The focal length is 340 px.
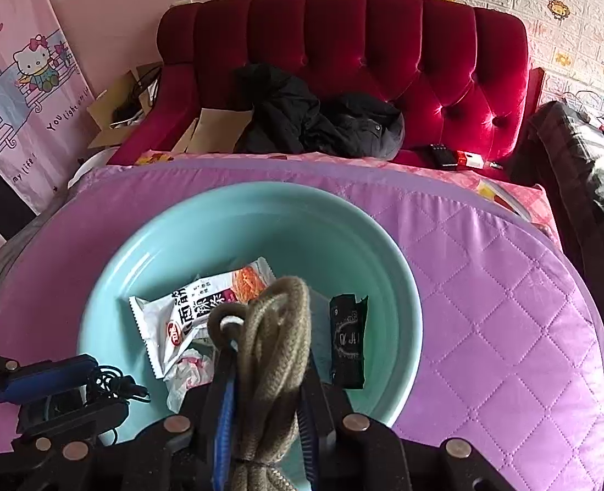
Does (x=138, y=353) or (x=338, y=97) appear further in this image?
(x=338, y=97)

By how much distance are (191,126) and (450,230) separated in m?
0.95

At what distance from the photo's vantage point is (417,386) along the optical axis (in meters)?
0.27

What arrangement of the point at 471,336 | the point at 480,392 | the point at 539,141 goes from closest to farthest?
the point at 480,392
the point at 471,336
the point at 539,141

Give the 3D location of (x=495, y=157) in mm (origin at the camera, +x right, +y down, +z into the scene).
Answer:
(665, -308, 994)

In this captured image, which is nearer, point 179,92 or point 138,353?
point 138,353

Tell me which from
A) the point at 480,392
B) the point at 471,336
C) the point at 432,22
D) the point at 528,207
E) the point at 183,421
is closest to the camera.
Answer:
the point at 183,421

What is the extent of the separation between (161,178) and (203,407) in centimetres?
45.7

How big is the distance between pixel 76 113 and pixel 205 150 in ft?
2.69

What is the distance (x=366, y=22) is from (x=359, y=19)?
2.1 centimetres

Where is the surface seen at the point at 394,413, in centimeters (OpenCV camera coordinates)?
(5.8, 9.9, 18.0)

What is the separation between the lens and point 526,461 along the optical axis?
20.6 centimetres

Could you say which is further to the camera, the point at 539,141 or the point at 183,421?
the point at 539,141

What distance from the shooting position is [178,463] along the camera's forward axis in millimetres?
63

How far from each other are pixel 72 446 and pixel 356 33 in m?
1.09

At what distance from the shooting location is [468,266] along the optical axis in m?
0.34

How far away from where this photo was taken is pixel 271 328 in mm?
109

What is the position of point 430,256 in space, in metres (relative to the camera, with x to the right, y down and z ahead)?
(0.142, 0.010, 0.355)

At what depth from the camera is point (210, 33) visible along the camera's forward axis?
3.075 feet

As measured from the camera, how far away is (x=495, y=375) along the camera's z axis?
0.26m

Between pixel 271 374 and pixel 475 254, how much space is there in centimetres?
33.1

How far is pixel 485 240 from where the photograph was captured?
1.180 feet

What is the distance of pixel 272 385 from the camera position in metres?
0.09
